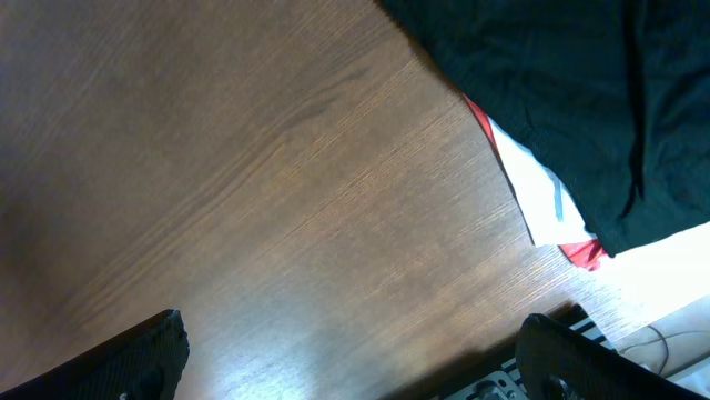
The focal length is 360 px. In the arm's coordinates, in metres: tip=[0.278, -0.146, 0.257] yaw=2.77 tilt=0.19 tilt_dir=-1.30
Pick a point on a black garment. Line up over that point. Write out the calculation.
Black garment: pixel (582, 71)
Going straight down, the gripper lands at: (385, 159)
Gap right in the picture: about 0.158 m
Gap up in the picture: about 0.080 m
Picture right, in the arm's axes = (cos(yaw), sin(yaw)) = (cos(2.77), sin(2.77)) = (-0.932, 0.363)
Picture up, in the arm's axes = (-sin(yaw), cos(yaw)) = (-0.363, -0.932)
Move = gap right * picture right + gap up * picture up = 0.158 * (-0.932, 0.363) + 0.080 * (-0.363, -0.932) = (-0.176, -0.017) m
New position = tip + move = (0.278, -0.146) + (-0.176, -0.017) = (0.102, -0.163) m
Distance to move = sqrt((-0.176)^2 + (-0.017)^2) = 0.177 m
Lined up already (within 0.02 m)? 0.177 >= 0.02, so no
